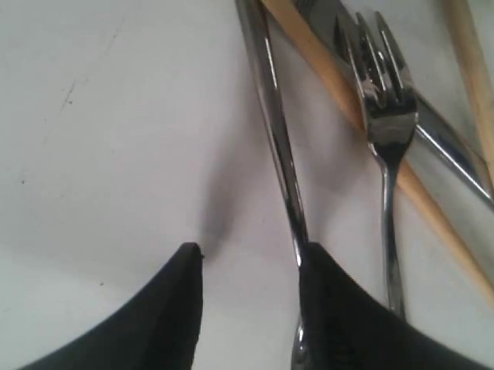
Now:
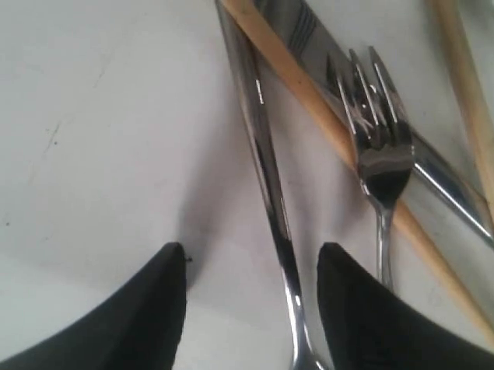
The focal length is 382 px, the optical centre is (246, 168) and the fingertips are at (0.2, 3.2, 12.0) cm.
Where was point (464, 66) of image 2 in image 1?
[465, 30]
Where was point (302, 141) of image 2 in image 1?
[310, 104]
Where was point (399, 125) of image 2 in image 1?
[405, 90]
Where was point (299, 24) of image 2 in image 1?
out of view
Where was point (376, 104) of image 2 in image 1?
[384, 70]
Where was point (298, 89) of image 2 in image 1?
[308, 51]
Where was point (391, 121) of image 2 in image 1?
[398, 87]
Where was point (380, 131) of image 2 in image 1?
[387, 96]
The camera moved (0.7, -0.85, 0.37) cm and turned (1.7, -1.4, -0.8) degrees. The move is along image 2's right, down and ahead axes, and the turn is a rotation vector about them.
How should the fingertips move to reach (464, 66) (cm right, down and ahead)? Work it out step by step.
Match in image 1: (465, 30)
Lens distortion: small
Without the rotation = (465, 30) rotated by (-1.7, 1.4, 0.8) degrees = (477, 44)
Shift in y = 44 - 66 = -22 px
Pixels from centre = 44 - 168 = -124 px
Depth = (focal length · move down - pixels from centre · move ahead) / shift = (382 · (-0.85) - (-124) · 0.37) / (-22) = (-324.7 - (-45.88)) / (-22) = -278.82 / (-22) = 12.7 cm
Right of the camera = (x - centre x) · depth / focal length = (464 - 246) · 12.7 / 382 = 7.2 cm
Down from the camera = (y - centre y) · depth / focal length = (66 - 168) · 12.7 / 382 = -3.4 cm
Offset = (right, down, depth) - fingertips = (7.2, -3.4, 12.7) - (0.2, 3.2, 12.0) = (7.0, -6.6, 0.7) cm
Would the fingertips close on that exact spot? no
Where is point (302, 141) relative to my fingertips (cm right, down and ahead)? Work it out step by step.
Match in image 1: (310, 104)
Lens distortion: small
Without the rotation = (310, 104) rotated by (-1.7, 1.4, 0.8) degrees = (320, 116)
Shift in y = 116 - 141 = -25 px
Pixels from centre = 116 - 168 = -52 px
Depth = (focal length · move down - pixels from centre · move ahead) / shift = (382 · (-0.85) - (-52) · 0.37) / (-25) = (-324.7 - (-19.24)) / (-25) = -305.46 / (-25) = 12.2 cm
Right of the camera = (x - centre x) · depth / focal length = (302 - 246) · 12.2 / 382 = 1.8 cm
Down from the camera = (y - centre y) · depth / focal length = (141 - 168) · 12.2 / 382 = -0.9 cm
Offset = (right, down, depth) - fingertips = (1.8, -0.9, 12.2) - (0.2, 3.2, 12.0) = (1.6, -4.1, 0.2) cm
Would the fingertips close on that exact spot? no
